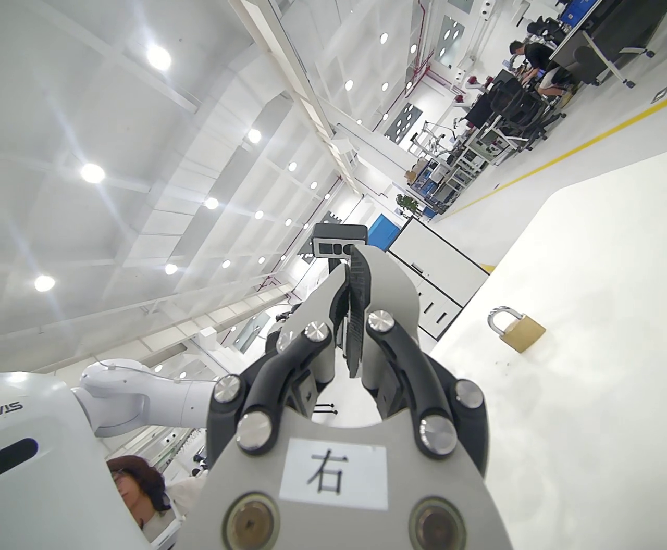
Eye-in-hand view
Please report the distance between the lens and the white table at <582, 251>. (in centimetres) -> 32.3 cm.
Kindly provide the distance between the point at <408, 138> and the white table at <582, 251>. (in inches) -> 258.1 in.
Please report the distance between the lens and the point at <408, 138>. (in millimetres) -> 6019 mm.
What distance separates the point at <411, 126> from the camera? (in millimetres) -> 5992 mm.
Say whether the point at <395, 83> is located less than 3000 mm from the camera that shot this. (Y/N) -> N.
